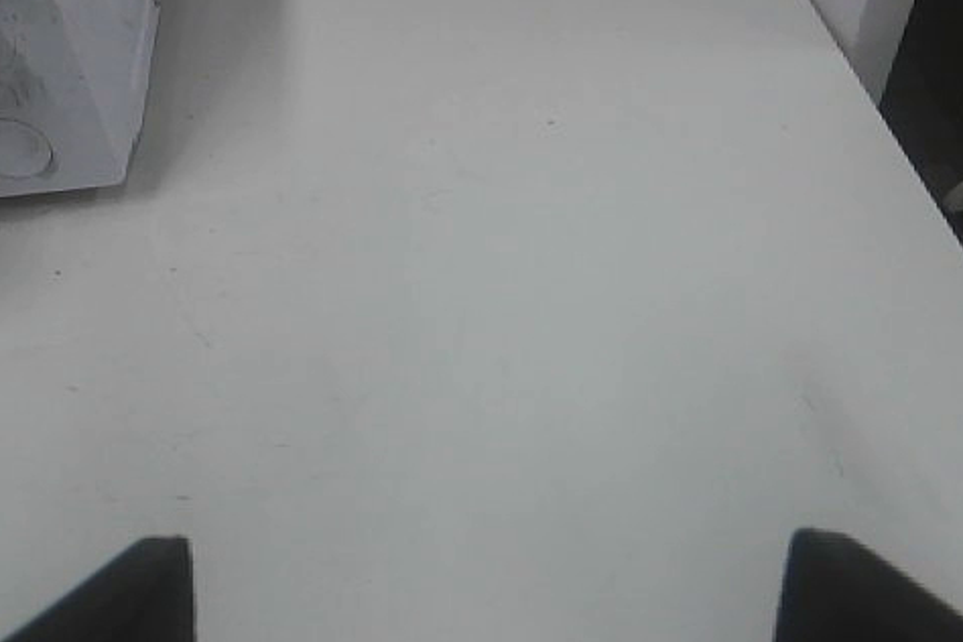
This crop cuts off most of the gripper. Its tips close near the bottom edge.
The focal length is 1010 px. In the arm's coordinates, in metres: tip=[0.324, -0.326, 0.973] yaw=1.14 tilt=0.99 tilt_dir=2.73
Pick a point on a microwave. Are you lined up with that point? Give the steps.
Microwave: at (21, 17)
Spot straight below the gripper: below the image
Gap right in the image ≈ -0.197 m
Gap up in the image ≈ 0.322 m
Image right, in the arm's axes = (cos(yaw), sin(yaw)) = (cos(1.14), sin(1.14)) = (0.418, 0.909)
Image up, in the arm's axes = (-sin(yaw), cos(yaw)) = (-0.909, 0.418)
Move = gap right * image right + gap up * image up = -0.197 * (0.418, 0.909) + 0.322 * (-0.909, 0.418) = (-0.375, -0.044) m
New position = tip + move = (0.324, -0.326) + (-0.375, -0.044) = (-0.051, -0.370) m
Distance to move = sqrt((-0.375)^2 + (-0.044)^2) = 0.378 m
Lined up (within 0.02 m)? 0.378 >= 0.02, so no
